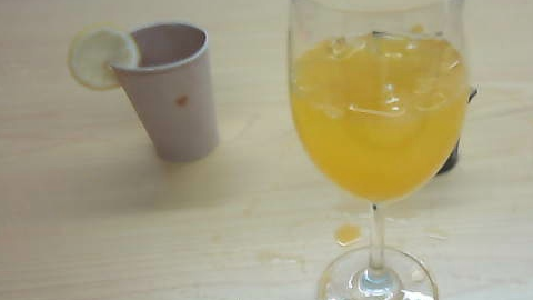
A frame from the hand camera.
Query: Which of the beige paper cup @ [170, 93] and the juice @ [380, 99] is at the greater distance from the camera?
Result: beige paper cup
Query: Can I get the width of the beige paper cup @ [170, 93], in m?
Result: 0.061
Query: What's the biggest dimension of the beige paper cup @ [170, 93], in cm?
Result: 11.1
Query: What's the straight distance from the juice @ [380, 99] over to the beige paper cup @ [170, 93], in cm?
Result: 23.4
